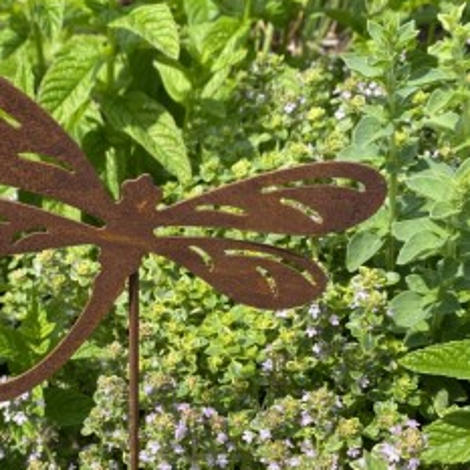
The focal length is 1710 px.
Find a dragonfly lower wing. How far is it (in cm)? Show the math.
Location: (249, 269)
Opposite edges: (158, 247), (323, 289)
Apparent size = √((323 - 158)² + (289 - 247)²) = 170 px
True size ≈ 6.6 cm
Depth = focal length · true size / apparent size = 1710 · 6.6 / 170 = 66.4 cm
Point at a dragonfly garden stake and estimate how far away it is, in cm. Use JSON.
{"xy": [105, 222], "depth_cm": 63.8}
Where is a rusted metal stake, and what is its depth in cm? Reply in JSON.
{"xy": [134, 382], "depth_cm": 67.7}
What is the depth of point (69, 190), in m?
0.625
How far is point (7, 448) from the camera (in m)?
0.779
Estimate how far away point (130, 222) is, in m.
0.634
